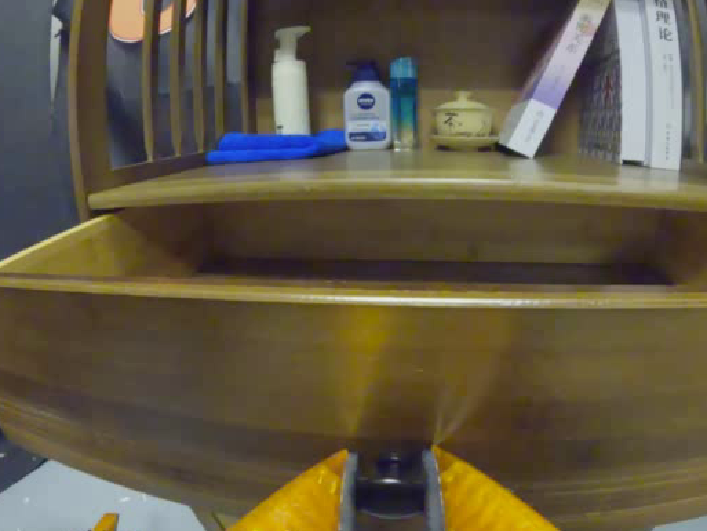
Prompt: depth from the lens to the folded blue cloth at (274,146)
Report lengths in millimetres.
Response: 479 mm

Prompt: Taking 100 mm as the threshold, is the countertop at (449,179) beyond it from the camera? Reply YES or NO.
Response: YES

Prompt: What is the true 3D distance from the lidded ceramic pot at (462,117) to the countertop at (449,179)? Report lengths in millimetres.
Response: 278 mm

